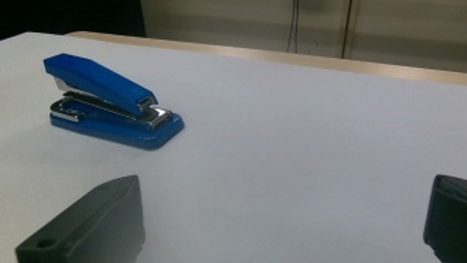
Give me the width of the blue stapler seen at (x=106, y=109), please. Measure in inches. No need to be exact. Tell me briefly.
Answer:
Width-wise, the blue stapler seen at (x=106, y=109) comes in at 2 inches.
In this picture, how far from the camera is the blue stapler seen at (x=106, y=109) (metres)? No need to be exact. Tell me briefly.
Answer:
The depth of the blue stapler seen at (x=106, y=109) is 0.27 metres.
